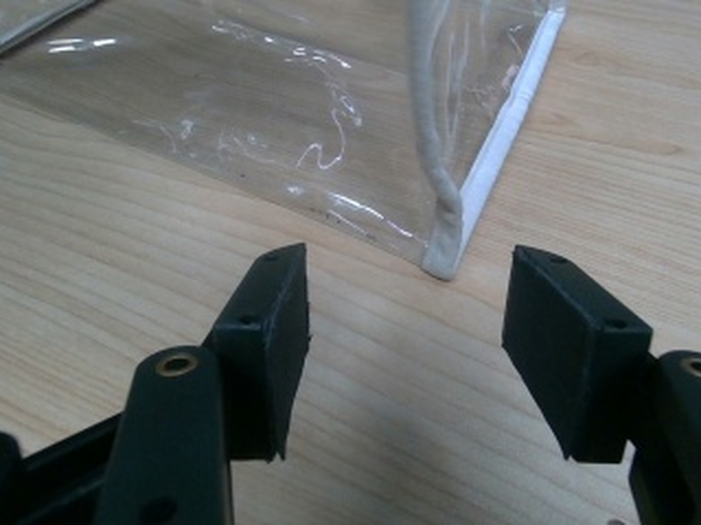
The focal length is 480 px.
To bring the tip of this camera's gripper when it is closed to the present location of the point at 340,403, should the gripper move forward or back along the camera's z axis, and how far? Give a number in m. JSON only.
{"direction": "forward", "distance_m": 0.022}

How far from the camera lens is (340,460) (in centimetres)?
12.5

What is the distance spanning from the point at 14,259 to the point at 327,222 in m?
0.107

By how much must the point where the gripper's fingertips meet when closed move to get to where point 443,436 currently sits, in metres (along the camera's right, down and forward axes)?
(0.014, 0.041, 0.016)

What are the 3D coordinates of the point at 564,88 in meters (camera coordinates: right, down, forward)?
(0.103, -0.084, 0.227)

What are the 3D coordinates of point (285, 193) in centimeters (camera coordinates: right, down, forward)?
(-2.5, -2.6, 18.3)

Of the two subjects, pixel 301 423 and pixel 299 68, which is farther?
pixel 299 68

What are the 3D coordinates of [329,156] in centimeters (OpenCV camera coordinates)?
(-0.8, -4.4, 19.6)

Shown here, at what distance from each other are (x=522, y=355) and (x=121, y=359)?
11.3cm

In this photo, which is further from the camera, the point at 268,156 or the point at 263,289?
the point at 268,156

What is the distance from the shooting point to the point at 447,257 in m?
0.153

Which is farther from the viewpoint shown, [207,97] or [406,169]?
[207,97]

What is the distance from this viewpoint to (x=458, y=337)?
146mm

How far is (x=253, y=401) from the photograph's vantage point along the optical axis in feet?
0.241

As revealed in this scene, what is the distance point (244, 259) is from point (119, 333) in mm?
45

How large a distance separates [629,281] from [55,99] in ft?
0.819

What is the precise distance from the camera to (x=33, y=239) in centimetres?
16.9

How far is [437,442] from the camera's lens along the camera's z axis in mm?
127

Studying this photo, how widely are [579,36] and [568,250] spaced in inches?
6.21

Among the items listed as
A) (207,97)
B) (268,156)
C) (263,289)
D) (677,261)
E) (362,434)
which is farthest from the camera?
(207,97)

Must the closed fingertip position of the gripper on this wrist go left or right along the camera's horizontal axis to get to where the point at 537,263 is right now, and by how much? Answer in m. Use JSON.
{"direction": "right", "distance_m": 0.025}

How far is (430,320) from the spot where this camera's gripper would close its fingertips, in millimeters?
42

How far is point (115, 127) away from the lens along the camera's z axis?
20.5 centimetres

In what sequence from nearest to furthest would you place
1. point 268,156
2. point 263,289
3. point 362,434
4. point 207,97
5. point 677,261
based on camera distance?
point 263,289 → point 362,434 → point 677,261 → point 268,156 → point 207,97

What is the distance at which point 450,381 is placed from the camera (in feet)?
0.452

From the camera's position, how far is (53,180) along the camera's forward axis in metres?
0.186

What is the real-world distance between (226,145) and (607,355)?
170 millimetres
